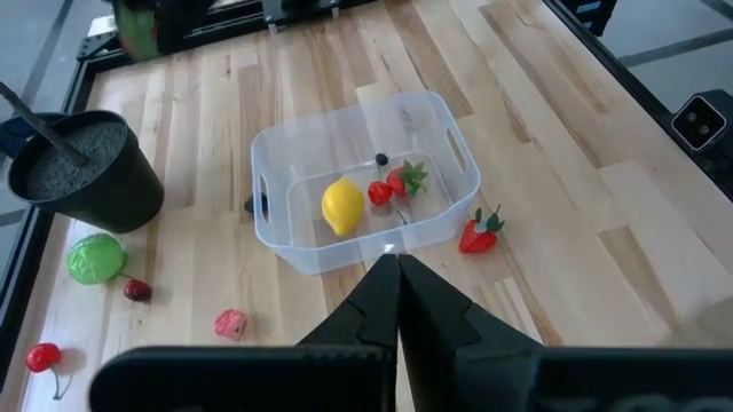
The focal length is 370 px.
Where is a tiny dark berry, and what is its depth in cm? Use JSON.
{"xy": [380, 161], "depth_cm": 41.4}
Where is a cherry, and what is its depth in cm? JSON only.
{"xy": [45, 357], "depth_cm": 33.8}
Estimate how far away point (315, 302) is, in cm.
34.4
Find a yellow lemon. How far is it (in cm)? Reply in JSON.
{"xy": [341, 206], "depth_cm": 35.8}
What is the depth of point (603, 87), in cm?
44.1
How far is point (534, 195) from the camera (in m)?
0.376
